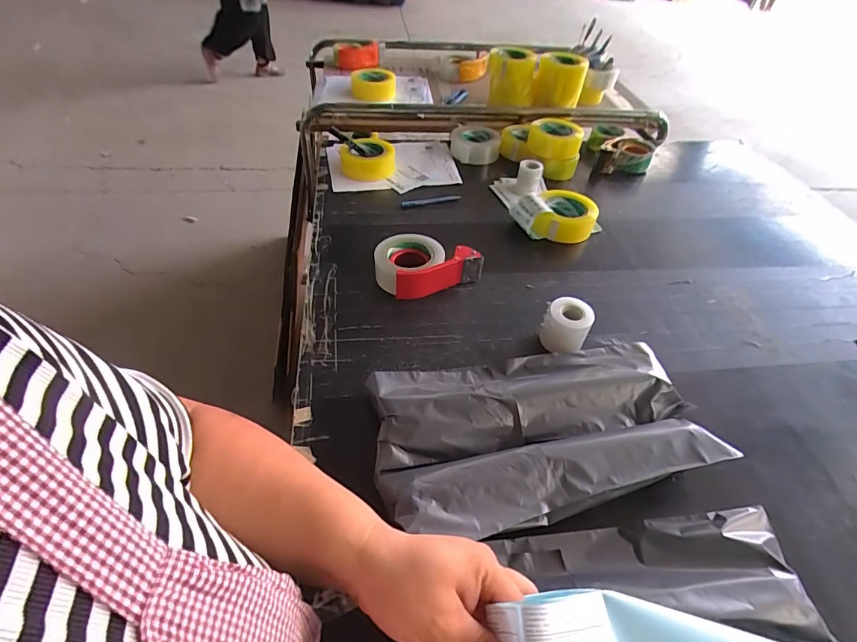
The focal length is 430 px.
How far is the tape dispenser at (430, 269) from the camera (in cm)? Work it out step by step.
Endpoints: (373, 264), (482, 264)
Real size ≈ 18.9 cm
Size in the image = 482 − 373 = 109 px
Depth = focal length × real size / size in the image = 430 × 18.9 / 109 = 74.6 cm
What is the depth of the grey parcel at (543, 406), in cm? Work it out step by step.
Endpoints: (380, 421), (674, 386)
Real size ≈ 39.0 cm
Size in the image = √((674 − 380)² + (421 − 386)²) = 296 px
Depth = focal length × real size / size in the image = 430 × 39.0 / 296 = 56.7 cm
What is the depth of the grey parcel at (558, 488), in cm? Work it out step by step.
Endpoints: (390, 515), (741, 452)
Real size ≈ 40.2 cm
Size in the image = √((741 − 390)² + (515 − 452)²) = 357 px
Depth = focal length × real size / size in the image = 430 × 40.2 / 357 = 48.4 cm
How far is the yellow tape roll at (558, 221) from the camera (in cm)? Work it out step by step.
Endpoints: (535, 217), (598, 217)
Real size ≈ 12.8 cm
Size in the image = 598 − 535 = 63 px
Depth = focal length × real size / size in the image = 430 × 12.8 / 63 = 87.4 cm
